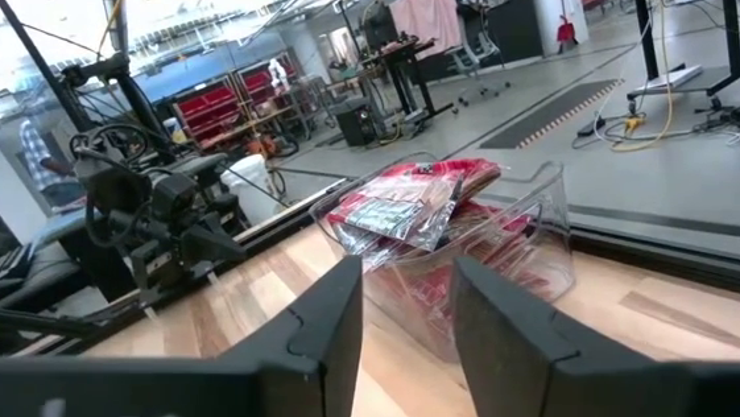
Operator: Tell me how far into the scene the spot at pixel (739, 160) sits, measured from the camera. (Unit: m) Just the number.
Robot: 1.81
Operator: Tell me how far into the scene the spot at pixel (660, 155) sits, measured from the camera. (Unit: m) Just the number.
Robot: 2.09
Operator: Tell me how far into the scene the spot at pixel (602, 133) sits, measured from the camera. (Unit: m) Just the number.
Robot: 2.55
